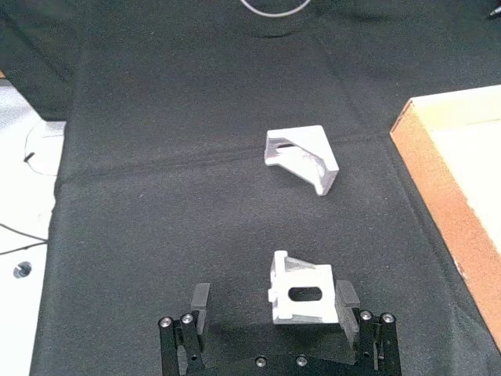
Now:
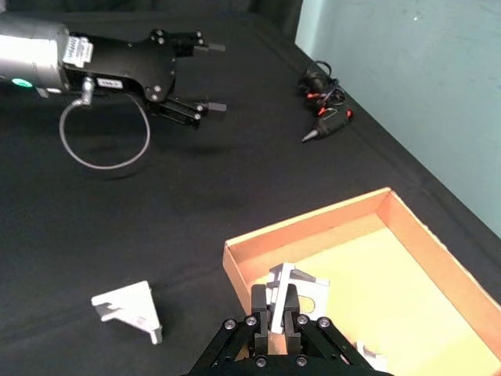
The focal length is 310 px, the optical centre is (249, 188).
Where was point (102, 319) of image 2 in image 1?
[266, 162]
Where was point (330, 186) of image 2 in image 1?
out of view
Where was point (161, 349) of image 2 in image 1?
[325, 202]
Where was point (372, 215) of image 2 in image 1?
out of view
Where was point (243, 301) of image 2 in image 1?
[419, 171]
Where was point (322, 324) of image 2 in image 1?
on the gripper
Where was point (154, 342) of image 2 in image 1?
[319, 193]
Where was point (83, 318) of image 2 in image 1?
[247, 159]
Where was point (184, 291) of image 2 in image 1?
[347, 153]
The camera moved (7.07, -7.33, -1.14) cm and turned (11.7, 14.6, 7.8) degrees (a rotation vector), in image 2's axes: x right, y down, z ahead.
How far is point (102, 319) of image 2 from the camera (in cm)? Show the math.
Match in image 1: (266, 162)
Lens distortion: small
Corrected for the turn = (266, 162) rotated by (-11.7, -14.6, -7.8) degrees = (187, 229)
Shift in y = 229 - 319 = -90 px
Pixels from centre = 229 - 188 = 41 px
Depth = (focal length · move down - pixels from centre · move ahead) / shift = (310 · (-7.33) - 41 · (-1.14)) / (-90) = (-2272.3 - (-46.74)) / (-90) = -2225.56 / (-90) = 24.7 cm
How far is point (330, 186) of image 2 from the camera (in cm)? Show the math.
Match in image 1: out of view, so can't triangulate
Depth ≈ 39.0 cm
